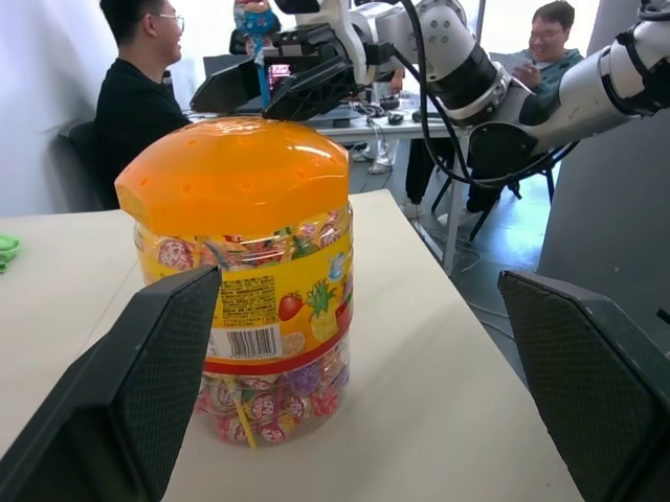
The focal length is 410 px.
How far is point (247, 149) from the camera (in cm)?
21.3
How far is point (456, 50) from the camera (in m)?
0.352
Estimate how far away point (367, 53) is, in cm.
30.2
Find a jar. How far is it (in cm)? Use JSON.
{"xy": [246, 261], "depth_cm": 21.3}
